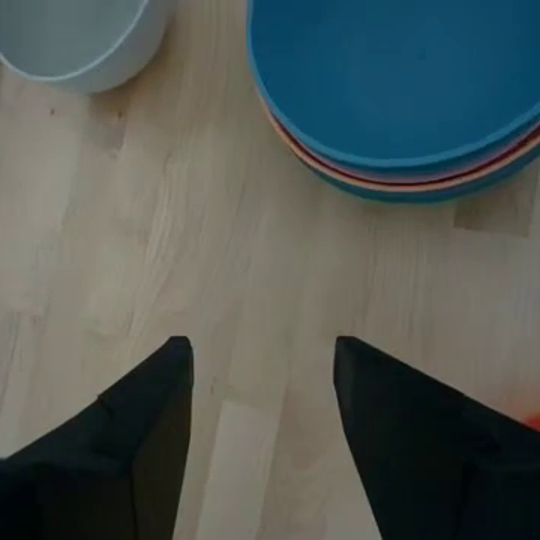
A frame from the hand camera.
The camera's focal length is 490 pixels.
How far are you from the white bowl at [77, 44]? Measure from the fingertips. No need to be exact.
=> 40 centimeters
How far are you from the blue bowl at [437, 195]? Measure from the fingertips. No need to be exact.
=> 18 centimeters
